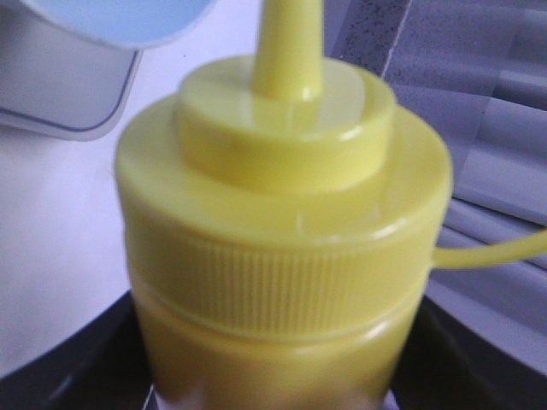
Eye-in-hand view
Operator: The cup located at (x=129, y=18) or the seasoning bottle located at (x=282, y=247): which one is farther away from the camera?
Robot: Of the cup located at (x=129, y=18) and the seasoning bottle located at (x=282, y=247), the more remote from the camera is the cup.
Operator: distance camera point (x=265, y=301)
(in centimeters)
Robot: In this image, the depth of point (x=265, y=301) is roughly 6.1 cm.
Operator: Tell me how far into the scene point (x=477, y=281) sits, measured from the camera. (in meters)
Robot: The estimated depth of point (x=477, y=281) from the camera is 0.843 m.
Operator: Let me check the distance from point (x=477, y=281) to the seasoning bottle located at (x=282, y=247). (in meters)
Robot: A straight line from point (x=477, y=281) to the seasoning bottle located at (x=282, y=247) would be 0.901 m long.
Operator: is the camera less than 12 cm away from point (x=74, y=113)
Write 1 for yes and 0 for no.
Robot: 0
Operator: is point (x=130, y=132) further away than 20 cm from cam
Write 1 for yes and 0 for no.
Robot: 0
